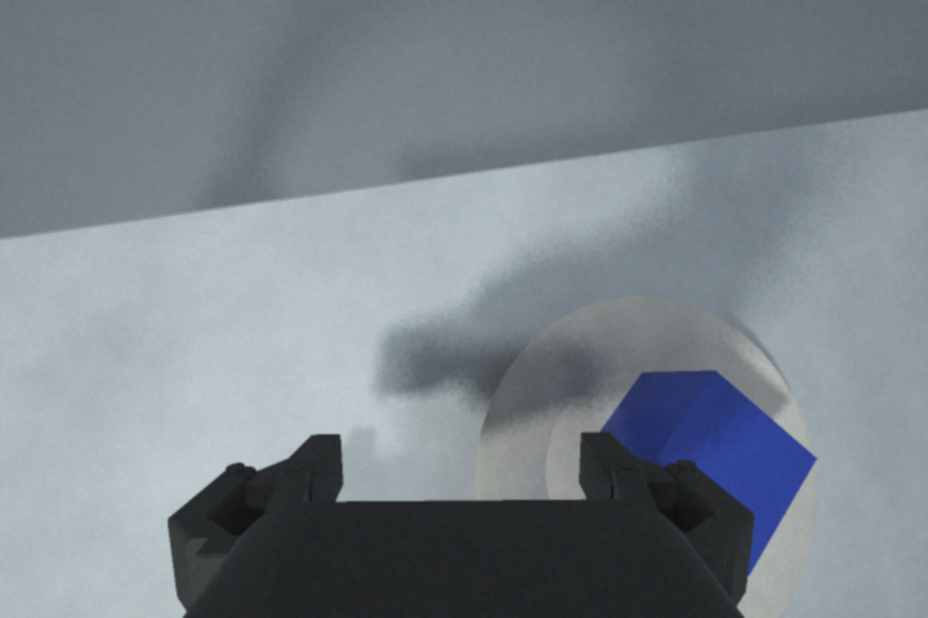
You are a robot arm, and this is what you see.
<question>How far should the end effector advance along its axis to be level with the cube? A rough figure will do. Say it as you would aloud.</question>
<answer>two centimetres</answer>
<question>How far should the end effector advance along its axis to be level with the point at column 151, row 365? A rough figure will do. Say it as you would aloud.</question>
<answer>five centimetres</answer>
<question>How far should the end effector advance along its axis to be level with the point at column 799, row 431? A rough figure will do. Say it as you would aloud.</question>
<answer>six centimetres</answer>
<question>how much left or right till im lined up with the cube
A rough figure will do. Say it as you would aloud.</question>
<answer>right: nine centimetres</answer>
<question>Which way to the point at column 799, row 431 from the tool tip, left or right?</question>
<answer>right</answer>
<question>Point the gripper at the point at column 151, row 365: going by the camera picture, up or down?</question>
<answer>up</answer>
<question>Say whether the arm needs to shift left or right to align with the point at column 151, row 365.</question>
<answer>left</answer>
